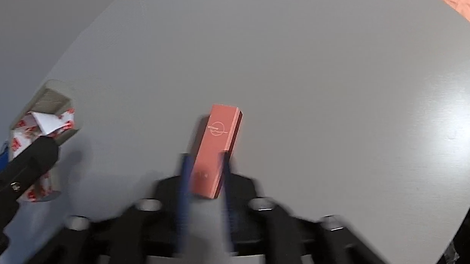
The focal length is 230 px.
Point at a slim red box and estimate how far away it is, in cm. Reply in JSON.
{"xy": [217, 140], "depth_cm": 15.7}
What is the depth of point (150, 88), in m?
0.225
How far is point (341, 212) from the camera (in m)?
0.124
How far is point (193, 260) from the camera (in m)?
0.145
